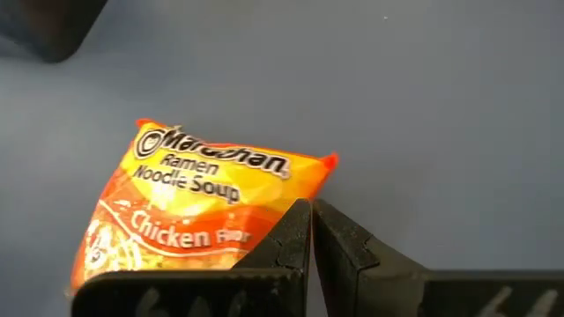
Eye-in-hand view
* **the point at <307, 97> observed depth (cm):** 19.4
* **the point at <364, 79> depth (from camera) (cm):** 19.0
* **the point at <214, 20> observed depth (cm):** 23.3
* **excess range of the point at <279, 118> relative to the point at <160, 167> (cm):** 4.5
* **the point at <357, 157> vs the point at <280, 222> nearer:** point at <280, 222>
